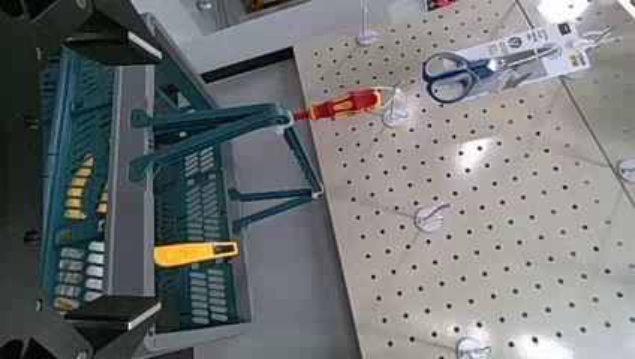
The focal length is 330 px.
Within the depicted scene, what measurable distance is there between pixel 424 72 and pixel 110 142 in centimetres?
37.7

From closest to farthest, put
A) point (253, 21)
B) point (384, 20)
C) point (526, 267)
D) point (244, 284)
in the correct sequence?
point (244, 284) → point (526, 267) → point (384, 20) → point (253, 21)

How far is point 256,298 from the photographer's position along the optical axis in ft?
1.67

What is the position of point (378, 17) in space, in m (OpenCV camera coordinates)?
(0.112, -0.313, 0.611)

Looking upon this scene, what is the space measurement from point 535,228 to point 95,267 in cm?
49.9

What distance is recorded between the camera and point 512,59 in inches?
16.83

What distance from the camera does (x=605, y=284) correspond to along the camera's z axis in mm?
403

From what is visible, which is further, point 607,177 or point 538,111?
point 538,111

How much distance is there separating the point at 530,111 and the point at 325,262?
15.36 inches

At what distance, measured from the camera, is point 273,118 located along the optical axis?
24.0cm

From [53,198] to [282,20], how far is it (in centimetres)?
53.8

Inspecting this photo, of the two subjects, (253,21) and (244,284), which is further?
(253,21)

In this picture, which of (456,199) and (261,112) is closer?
(261,112)

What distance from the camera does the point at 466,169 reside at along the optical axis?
18.87 inches

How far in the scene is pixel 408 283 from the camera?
1.446 feet

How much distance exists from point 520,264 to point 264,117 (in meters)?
0.39

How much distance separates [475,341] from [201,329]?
0.34 m

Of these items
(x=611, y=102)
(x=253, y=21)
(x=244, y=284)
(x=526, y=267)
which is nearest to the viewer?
(x=244, y=284)

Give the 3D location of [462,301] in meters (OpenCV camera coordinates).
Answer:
(0.187, 0.158, 0.423)

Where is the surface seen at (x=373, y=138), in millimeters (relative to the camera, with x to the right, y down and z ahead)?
(87, -69, 519)

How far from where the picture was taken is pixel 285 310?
495 millimetres

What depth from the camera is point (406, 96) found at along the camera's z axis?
1.751 ft

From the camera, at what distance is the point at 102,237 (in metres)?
0.23
